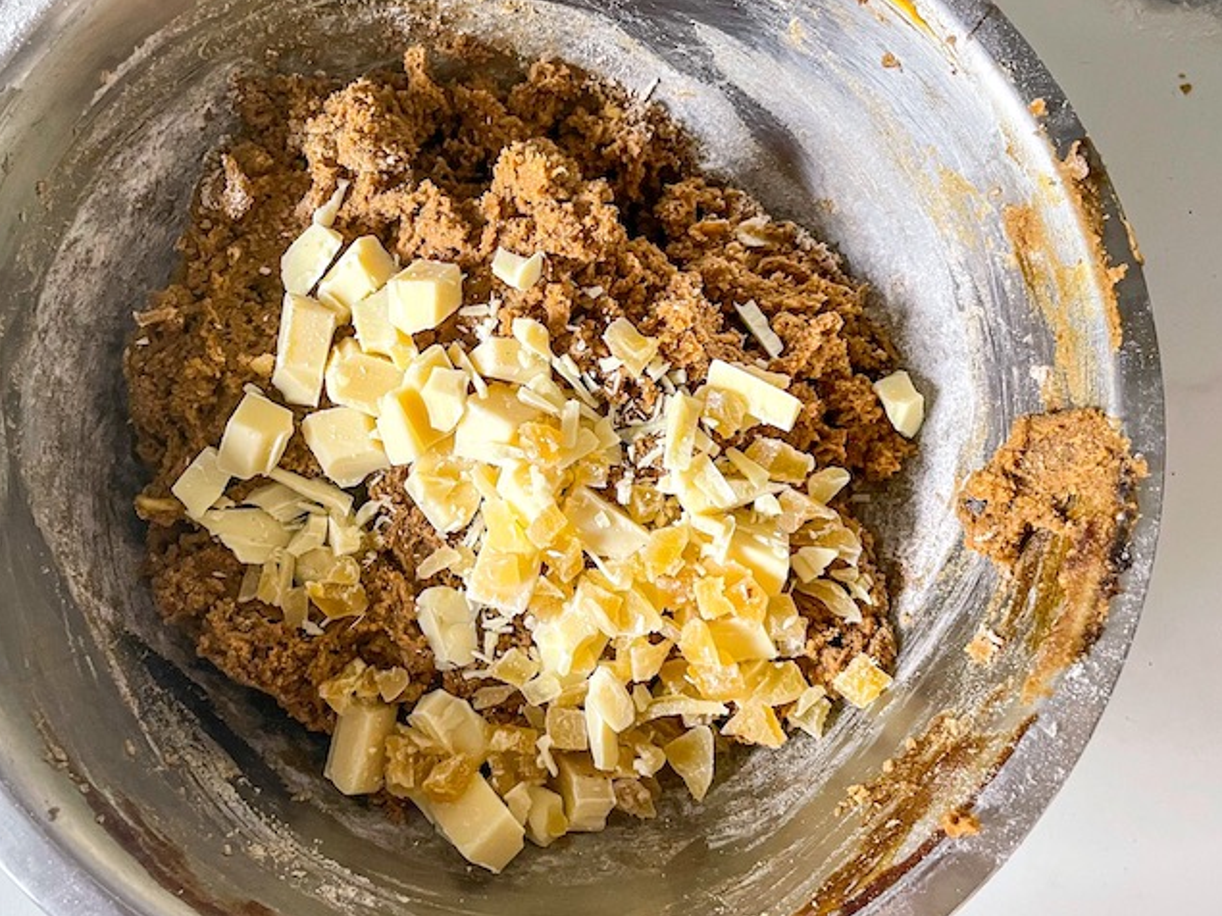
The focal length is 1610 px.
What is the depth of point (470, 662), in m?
0.34
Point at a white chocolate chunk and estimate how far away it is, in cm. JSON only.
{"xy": [303, 349], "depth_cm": 33.3}
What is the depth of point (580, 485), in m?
0.33
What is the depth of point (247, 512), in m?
0.34
